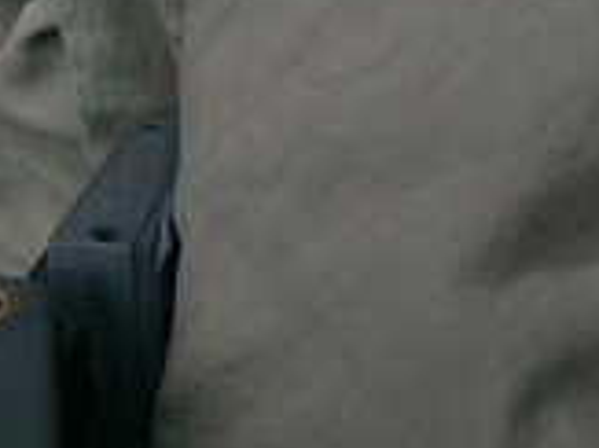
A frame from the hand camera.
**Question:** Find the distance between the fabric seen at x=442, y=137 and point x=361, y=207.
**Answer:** 0.9 centimetres.

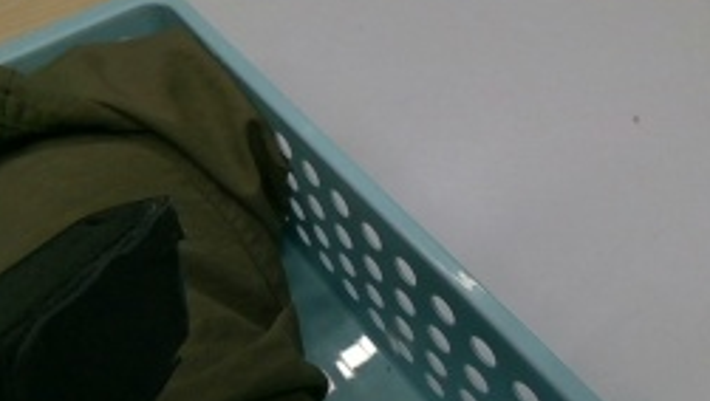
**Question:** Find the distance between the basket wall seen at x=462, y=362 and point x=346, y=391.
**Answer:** 6.5 centimetres.

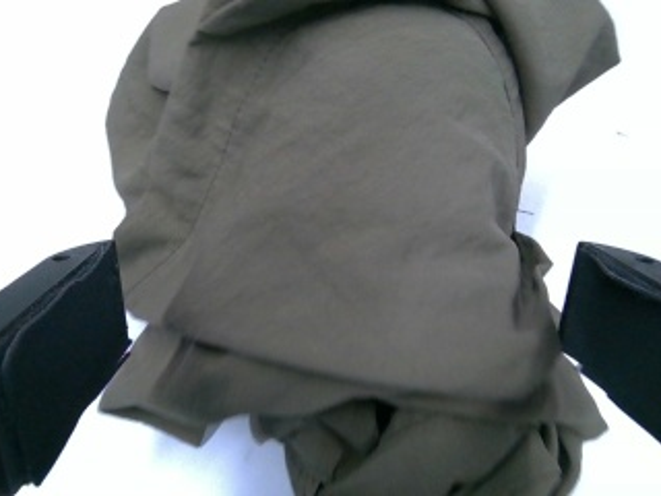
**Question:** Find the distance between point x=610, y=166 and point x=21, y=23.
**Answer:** 28.8 centimetres.

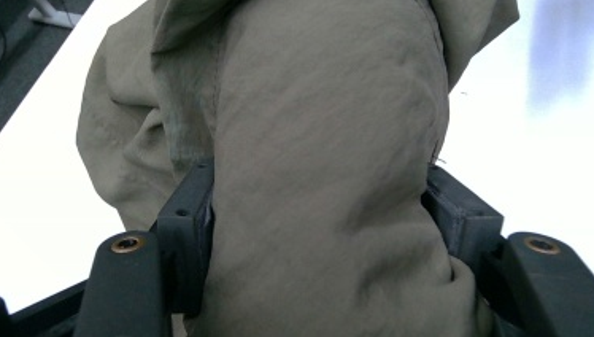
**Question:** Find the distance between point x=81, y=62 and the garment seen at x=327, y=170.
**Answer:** 41.3 centimetres.

